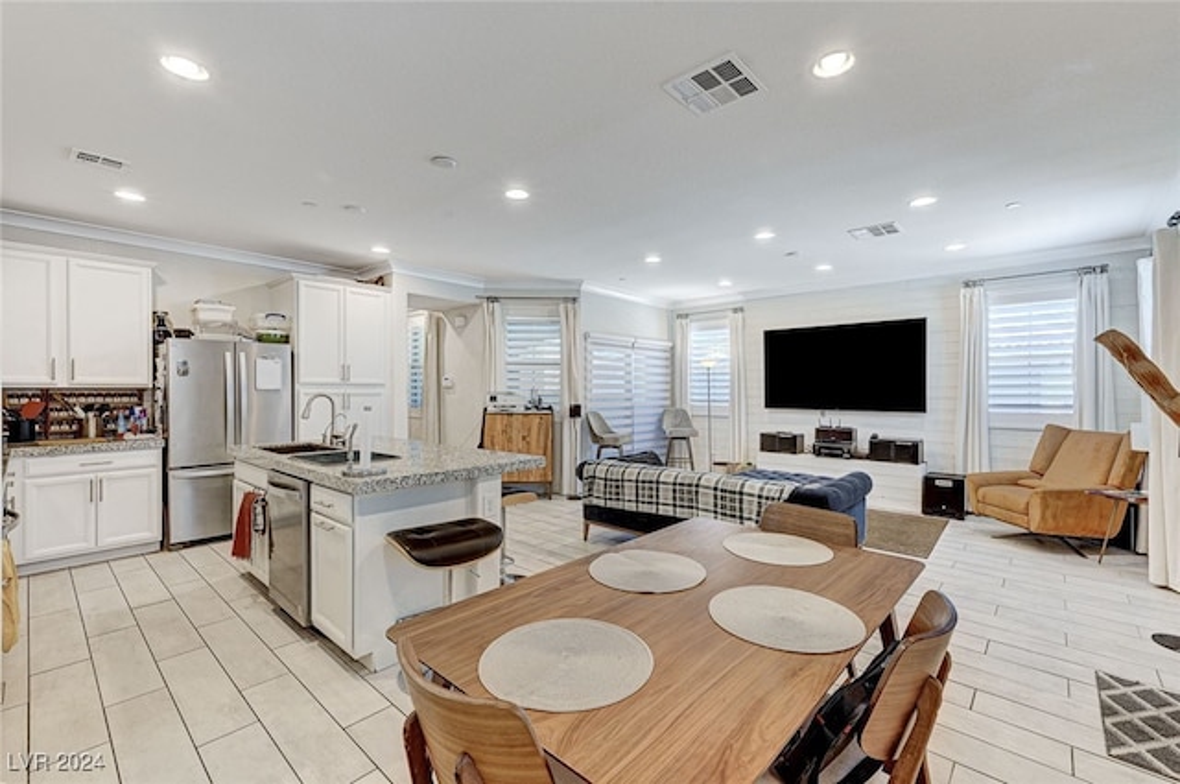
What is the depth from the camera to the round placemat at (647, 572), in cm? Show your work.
Edges: (587, 568), (707, 574)
Physical span across the line of sight ≈ 38.5 cm
Span in the image = sqrt((707 - 587)^2 + (574 - 568)^2) = 120 px
Focal length ≈ 530 px
Depth = focal length * physical span / span in the image = 530 * 38.5 / 120 = 170.0 cm
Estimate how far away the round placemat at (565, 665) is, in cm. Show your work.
Edges: (476, 665), (654, 665)
Physical span across the line of sight ≈ 37.6 cm
Span in the image = 654 - 476 = 178 px
Depth = focal length * physical span / span in the image = 530 * 37.6 / 178 = 112.0 cm
